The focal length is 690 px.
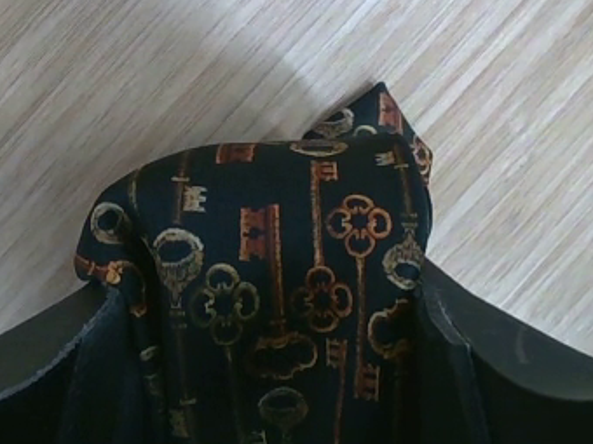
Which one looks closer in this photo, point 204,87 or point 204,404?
point 204,404

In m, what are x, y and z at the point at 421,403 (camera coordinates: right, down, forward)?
(0.018, 0.027, 0.103)

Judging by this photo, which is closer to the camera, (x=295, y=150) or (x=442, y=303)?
(x=442, y=303)

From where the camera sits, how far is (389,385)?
0.116 meters

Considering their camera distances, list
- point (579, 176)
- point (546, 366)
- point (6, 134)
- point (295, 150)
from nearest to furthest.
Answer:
point (546, 366), point (295, 150), point (6, 134), point (579, 176)

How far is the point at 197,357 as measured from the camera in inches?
4.46

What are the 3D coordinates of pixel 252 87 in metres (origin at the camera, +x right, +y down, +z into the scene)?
(-0.011, -0.033, 0.166)

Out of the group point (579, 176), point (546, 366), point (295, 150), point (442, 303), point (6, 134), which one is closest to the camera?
point (546, 366)

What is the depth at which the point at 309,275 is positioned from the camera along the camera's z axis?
0.372 feet

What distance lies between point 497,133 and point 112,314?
131 mm

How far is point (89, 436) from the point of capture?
3.21 inches

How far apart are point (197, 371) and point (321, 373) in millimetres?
20

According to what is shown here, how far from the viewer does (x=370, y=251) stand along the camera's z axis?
115 mm

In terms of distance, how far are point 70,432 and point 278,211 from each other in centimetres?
5.1

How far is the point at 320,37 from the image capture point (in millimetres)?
167

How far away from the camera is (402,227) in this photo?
0.382 ft

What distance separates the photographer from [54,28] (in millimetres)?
148

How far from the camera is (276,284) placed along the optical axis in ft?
0.371

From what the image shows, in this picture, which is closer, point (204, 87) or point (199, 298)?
point (199, 298)

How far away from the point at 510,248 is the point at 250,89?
0.312 ft

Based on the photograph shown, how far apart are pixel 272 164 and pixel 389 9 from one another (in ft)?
0.238

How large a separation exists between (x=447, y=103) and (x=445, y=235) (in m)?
0.039

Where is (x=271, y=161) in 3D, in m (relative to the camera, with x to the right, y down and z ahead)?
(-0.004, -0.011, 0.121)
